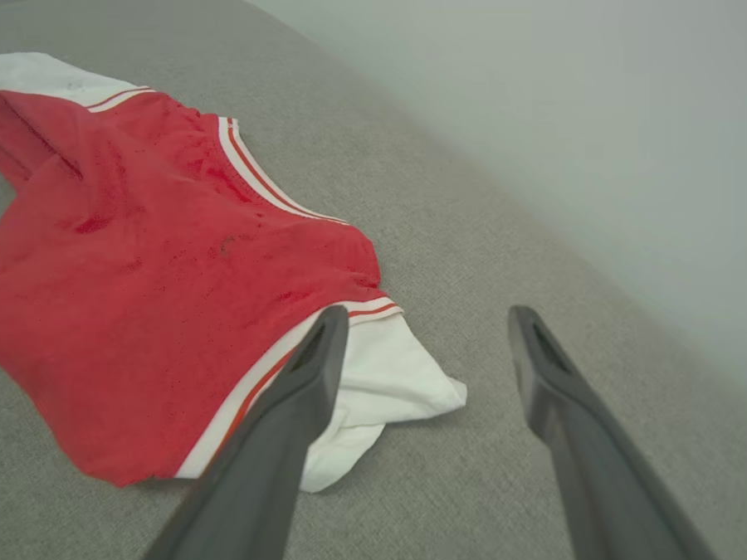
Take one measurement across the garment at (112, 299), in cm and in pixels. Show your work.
Physical span ≈ 19.6 cm
Edges: (5, 370), (280, 189)
Span in pixels = √((280 − 5)² + (370 − 189)²) = 329 px
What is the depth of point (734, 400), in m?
0.34
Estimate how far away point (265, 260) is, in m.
0.24
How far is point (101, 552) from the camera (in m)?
0.17
